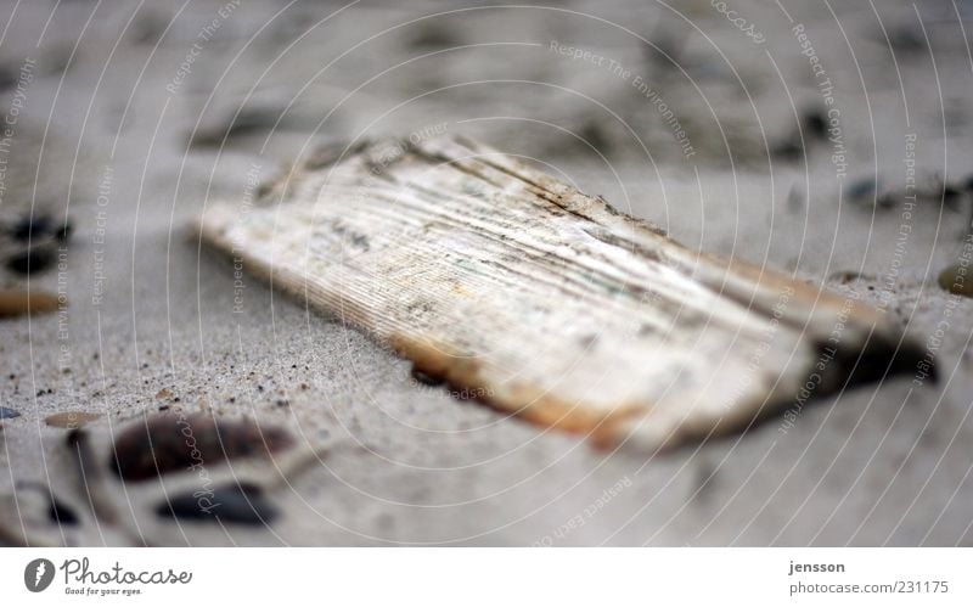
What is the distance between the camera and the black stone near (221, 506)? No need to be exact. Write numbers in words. one hundred forty-nine millimetres
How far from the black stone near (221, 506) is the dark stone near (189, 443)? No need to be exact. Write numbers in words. twelve millimetres
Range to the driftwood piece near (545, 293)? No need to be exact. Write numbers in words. one hundred forty-eight millimetres
